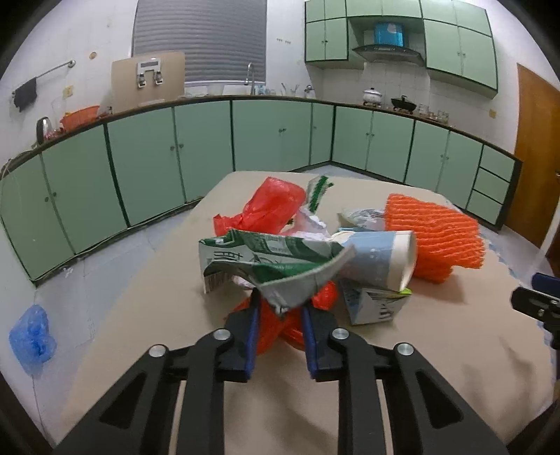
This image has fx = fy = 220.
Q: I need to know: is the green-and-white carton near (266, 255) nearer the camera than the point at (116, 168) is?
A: yes
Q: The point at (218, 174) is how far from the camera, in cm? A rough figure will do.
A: Estimated at 144cm.
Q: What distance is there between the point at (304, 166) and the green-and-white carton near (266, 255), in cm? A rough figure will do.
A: About 210cm apart.
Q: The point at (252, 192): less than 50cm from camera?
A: yes
